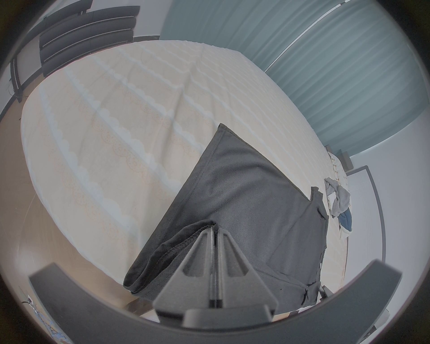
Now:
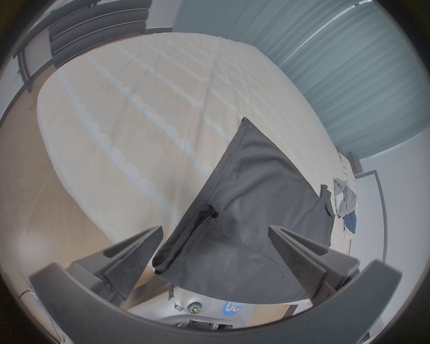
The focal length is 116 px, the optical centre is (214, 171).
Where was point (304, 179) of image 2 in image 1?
[292, 184]
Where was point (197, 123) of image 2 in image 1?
[166, 134]
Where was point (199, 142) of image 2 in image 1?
[167, 155]
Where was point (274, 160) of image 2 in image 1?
[255, 167]
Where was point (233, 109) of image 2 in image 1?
[209, 115]
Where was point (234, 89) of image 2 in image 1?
[211, 94]
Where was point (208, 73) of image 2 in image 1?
[183, 80]
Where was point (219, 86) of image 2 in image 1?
[194, 93]
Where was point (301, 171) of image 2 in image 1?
[288, 176]
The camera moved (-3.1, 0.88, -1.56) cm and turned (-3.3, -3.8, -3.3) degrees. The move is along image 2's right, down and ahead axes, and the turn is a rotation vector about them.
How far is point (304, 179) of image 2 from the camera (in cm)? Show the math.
In image 1: (292, 184)
Lens distortion: too large to triangulate
Estimated depth ≈ 28.7 cm
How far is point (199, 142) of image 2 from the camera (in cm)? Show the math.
In image 1: (167, 155)
Lens distortion: small
With the camera's turn undone = (167, 155) rotated by (3.3, 3.8, 3.3) degrees = (176, 146)
Parallax in x = 176 - 199 = -23 px
Pixels from centre = 176 - 214 = -38 px
Depth = (focal length · move right - pixels from centre · move ahead) / parallax = (116 · (-3.1) - (-38) · (-1.56)) / (-23) = (-359.6 - 59.28) / (-23) = -418.88 / (-23) = 18.2 cm
